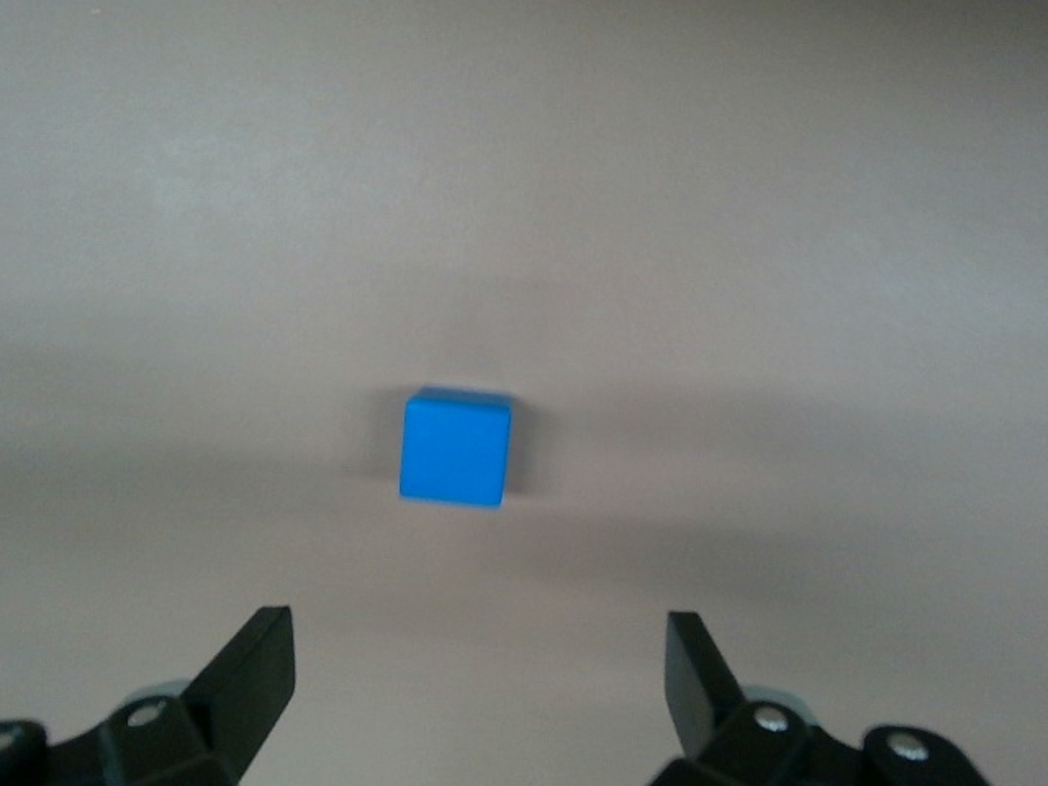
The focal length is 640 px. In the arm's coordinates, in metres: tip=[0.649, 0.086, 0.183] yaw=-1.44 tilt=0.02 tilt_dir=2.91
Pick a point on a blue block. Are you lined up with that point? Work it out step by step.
Blue block: pixel (456, 447)
Spot straight below the gripper: (505, 478)
Gap right in the image ≈ -0.023 m
Gap up in the image ≈ 0.015 m
Image right, in the arm's axes = (cos(yaw), sin(yaw)) = (cos(-1.44), sin(-1.44)) = (0.130, -0.991)
Image up, in the arm's axes = (-sin(yaw), cos(yaw)) = (0.991, 0.130)
Move = gap right * image right + gap up * image up = -0.023 * (0.130, -0.991) + 0.015 * (0.991, 0.130) = (0.012, 0.025) m
Target = tip + move = (0.649, 0.086) + (0.012, 0.025) = (0.661, 0.111) m
Length of the move = sqrt(0.012^2 + 0.025^2) = 0.028 m
Lined up (within 0.02 m)? 0.028 >= 0.02, so no
